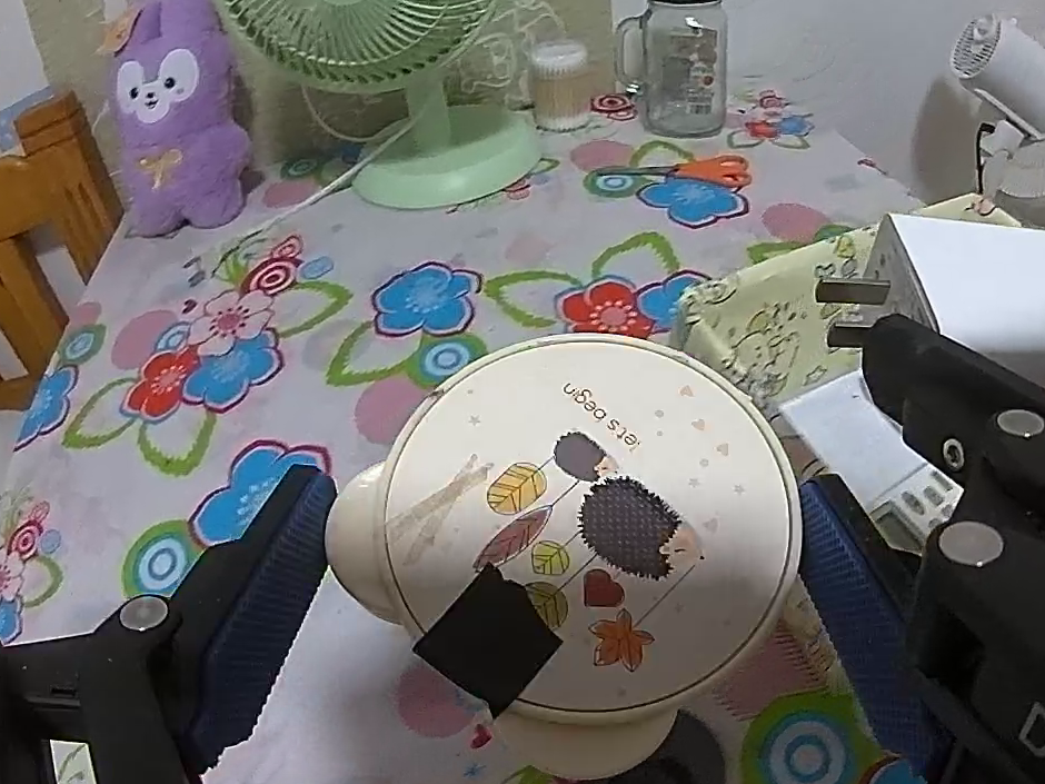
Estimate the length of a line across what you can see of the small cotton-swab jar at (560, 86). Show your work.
True span ≈ 8.6 cm
Edge pixels: (558, 40), (562, 129)
Span in pixels = √((562 − 558)² + (129 − 40)²) = 89 px
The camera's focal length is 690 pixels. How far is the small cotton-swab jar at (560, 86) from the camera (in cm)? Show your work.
Distance from the camera = focal length × true span ÷ span in pixels = 690 × 8.6 ÷ 89 = 66.7 cm
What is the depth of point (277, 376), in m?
0.402
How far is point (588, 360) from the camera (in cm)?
12.9
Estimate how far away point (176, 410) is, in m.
0.383
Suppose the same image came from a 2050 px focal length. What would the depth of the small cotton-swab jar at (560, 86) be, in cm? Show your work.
Distance from the camera = focal length × true span ÷ span in pixels = 2050 × 8.6 ÷ 89 = 198.1 cm
